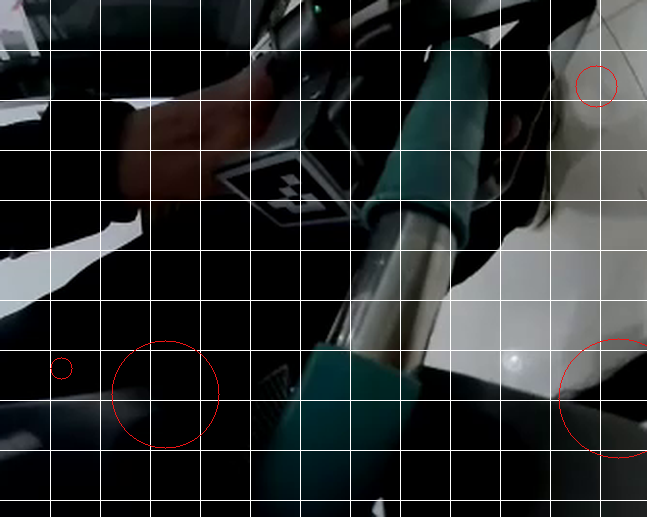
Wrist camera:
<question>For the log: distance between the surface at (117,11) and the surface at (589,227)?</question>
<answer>194.5 centimeters</answer>
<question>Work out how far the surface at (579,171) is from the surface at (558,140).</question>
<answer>6.3 centimeters</answer>
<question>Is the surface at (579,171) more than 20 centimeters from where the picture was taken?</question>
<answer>yes</answer>
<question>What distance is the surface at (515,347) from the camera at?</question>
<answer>51.8 centimeters</answer>
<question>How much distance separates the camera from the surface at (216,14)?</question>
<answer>116.3 centimeters</answer>
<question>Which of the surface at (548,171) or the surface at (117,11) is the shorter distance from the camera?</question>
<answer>the surface at (548,171)</answer>
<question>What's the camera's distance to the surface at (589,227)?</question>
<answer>37.8 centimeters</answer>
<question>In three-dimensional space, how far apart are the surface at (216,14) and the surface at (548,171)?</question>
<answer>165.5 centimeters</answer>
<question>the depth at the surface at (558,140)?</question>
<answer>38.5 centimeters</answer>
